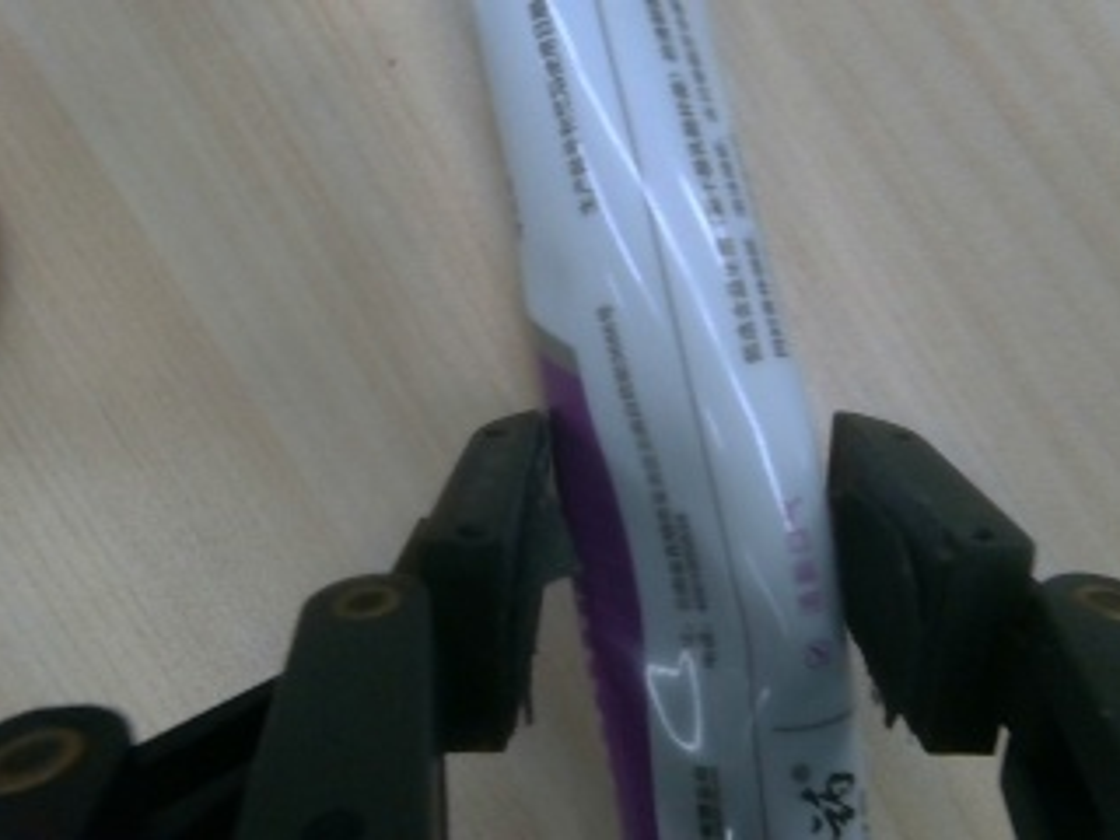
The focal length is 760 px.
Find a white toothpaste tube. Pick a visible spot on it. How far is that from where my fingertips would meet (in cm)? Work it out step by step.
Where the fingertips would meet: pixel (678, 464), depth ≈ 11.2 cm
White toothpaste tube: pixel (687, 460), depth ≈ 9.4 cm
Forward = object depth - fingertip depth = 9.4 - 11.2 = -1.8 cm
Right of the fingertips ≈ 0.0 cm
Down from the fingertips ≈ -0.2 cm
Distance = √(forward² + right² + down²) = √((-1.8)² + 0.0² + (-0.2)²) = 1.8 cm
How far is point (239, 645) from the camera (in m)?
0.117
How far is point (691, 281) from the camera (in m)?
0.093
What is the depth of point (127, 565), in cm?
11.6
